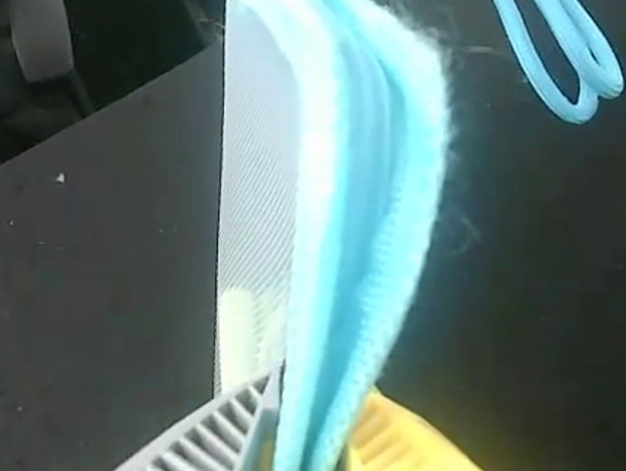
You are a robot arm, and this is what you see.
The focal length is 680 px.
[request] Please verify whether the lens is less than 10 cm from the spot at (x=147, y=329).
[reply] No.
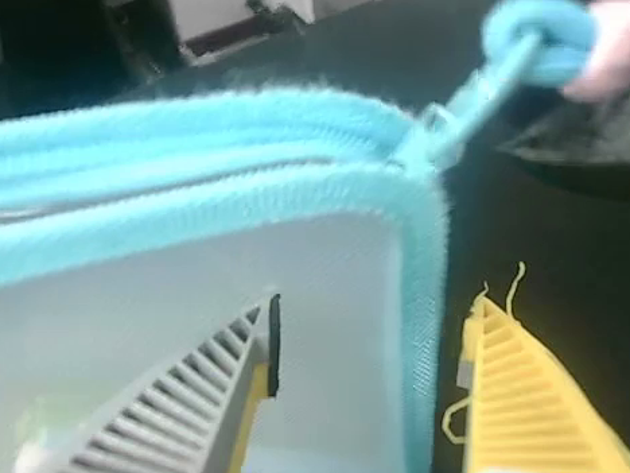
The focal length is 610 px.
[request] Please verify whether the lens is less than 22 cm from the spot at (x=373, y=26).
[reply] No.
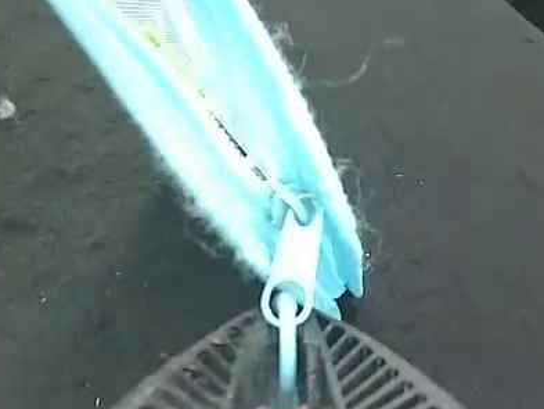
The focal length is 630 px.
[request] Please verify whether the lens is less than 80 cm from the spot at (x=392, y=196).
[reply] Yes.
